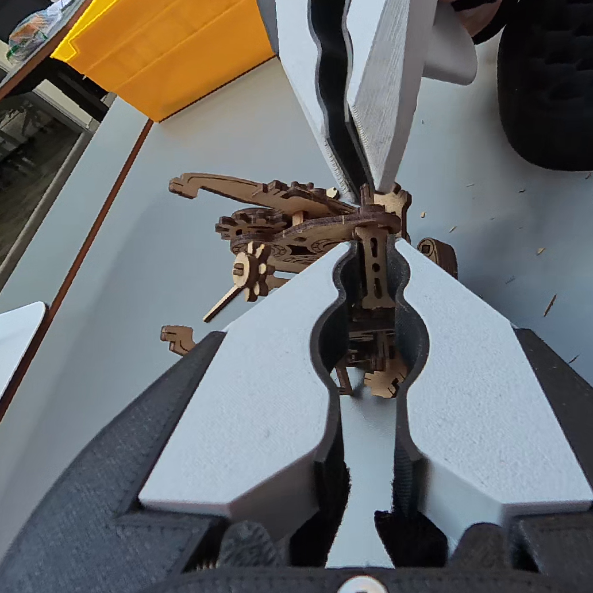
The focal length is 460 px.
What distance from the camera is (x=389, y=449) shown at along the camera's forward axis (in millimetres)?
159

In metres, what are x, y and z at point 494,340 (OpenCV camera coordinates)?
(0.040, 0.009, 0.087)

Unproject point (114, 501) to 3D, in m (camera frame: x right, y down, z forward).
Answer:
(-0.024, 0.029, 0.071)

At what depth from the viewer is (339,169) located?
0.143 m

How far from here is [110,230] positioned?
1.500 feet

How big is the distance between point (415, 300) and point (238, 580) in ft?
0.211

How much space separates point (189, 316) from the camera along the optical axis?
292mm

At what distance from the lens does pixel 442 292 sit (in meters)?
0.102

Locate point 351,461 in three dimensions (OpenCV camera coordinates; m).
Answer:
(0.022, 0.059, 0.168)

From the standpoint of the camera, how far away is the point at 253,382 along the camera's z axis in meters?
0.086

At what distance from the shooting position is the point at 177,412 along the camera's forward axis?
0.273 feet

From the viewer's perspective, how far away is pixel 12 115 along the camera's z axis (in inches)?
177.19

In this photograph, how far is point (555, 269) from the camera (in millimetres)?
147
